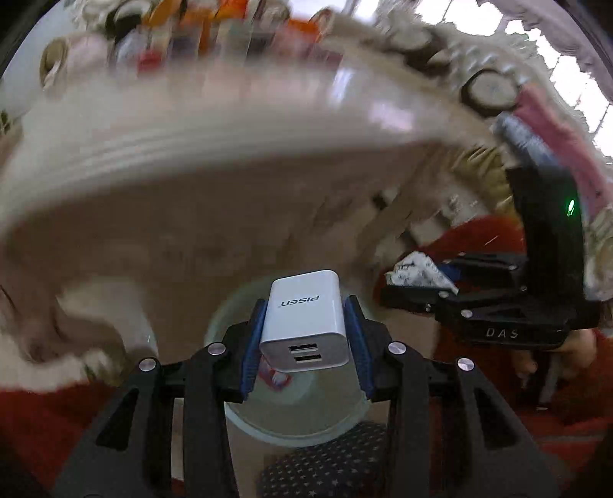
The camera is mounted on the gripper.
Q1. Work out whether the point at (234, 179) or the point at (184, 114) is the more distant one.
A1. The point at (234, 179) is deeper.

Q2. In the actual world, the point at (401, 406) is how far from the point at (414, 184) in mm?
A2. Estimated: 441 mm.

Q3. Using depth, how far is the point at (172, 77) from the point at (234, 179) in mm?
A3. 134 mm

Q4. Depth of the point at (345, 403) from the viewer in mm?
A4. 282 mm.

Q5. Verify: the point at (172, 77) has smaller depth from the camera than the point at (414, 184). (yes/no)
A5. yes

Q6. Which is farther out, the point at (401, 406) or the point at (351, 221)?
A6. My answer is the point at (351, 221).

